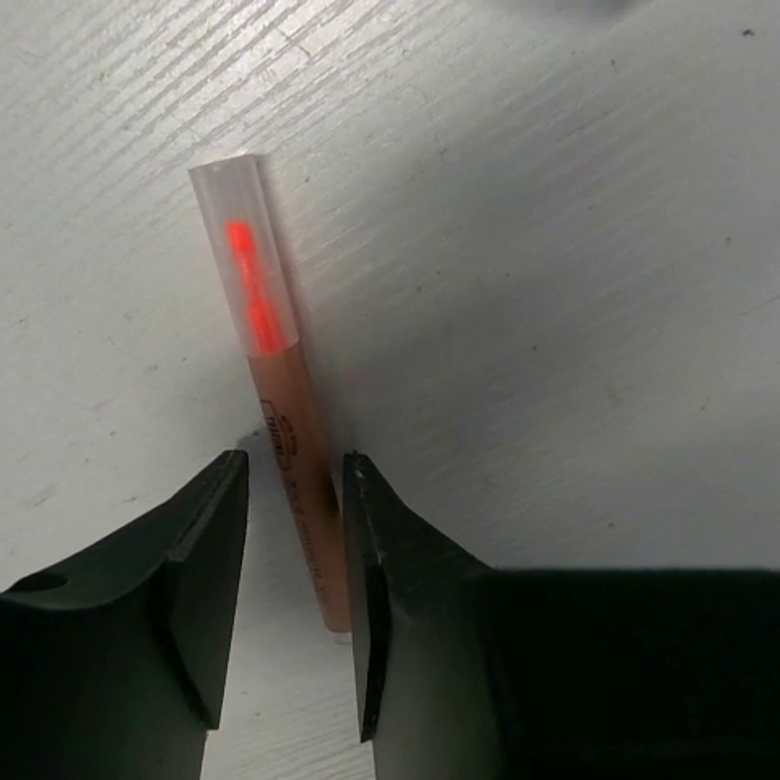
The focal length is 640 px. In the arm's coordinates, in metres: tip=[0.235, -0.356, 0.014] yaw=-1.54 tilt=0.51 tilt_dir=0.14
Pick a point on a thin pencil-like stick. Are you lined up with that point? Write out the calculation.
Thin pencil-like stick: pixel (281, 408)
Going straight down, the gripper lands at: (292, 467)
Error right in the picture ≈ -0.002 m
Error up in the picture ≈ 0.016 m
Picture right, in the arm's axes = (cos(yaw), sin(yaw)) = (cos(-1.54), sin(-1.54)) = (0.031, -1.000)
Picture up, in the arm's axes = (-sin(yaw), cos(yaw)) = (1.000, 0.031)
Move = error right · picture right + error up · picture up = -0.002 · (0.031, -1.000) + 0.016 · (1.000, 0.031) = (0.016, 0.002) m
Goal = tip + move = (0.235, -0.356) + (0.016, 0.002) = (0.251, -0.354) m
Distance to move = √(0.016² + 0.002²) = 0.016 m
Lined up (within 0.02 m)? 0.016 < 0.02, so yes
